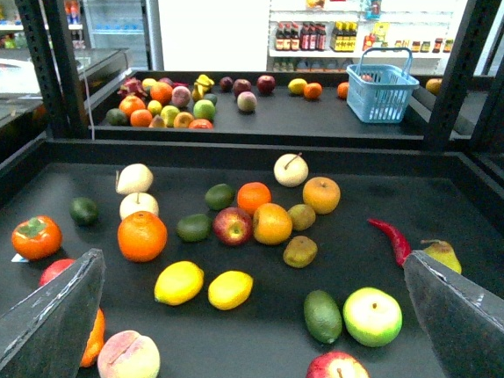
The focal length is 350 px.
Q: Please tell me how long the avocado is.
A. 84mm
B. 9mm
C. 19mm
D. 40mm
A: A
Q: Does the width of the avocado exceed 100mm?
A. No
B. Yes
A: A
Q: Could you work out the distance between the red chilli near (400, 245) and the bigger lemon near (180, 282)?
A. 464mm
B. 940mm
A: A
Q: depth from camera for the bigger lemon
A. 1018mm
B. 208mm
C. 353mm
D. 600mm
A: D
